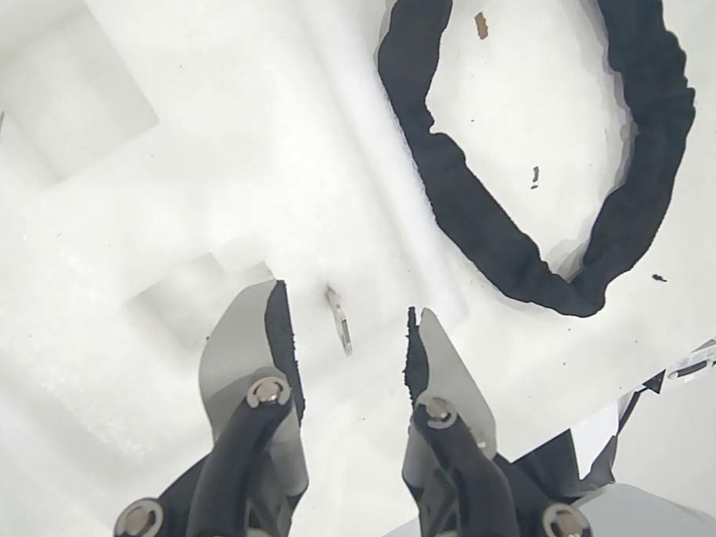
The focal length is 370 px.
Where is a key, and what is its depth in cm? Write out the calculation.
Position in the image: (342, 323)
Edge pixels: (329, 286), (351, 354)
Span in pixels = √((351 - 329)² + (354 - 286)²) = 71 px
True span ≈ 4.2 cm
Depth = focal length · true span / span in pixels = 370 · 4.2 / 71 = 21.9 cm
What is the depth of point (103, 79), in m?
0.143
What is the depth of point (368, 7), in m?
0.157
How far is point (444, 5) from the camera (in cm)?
14.9
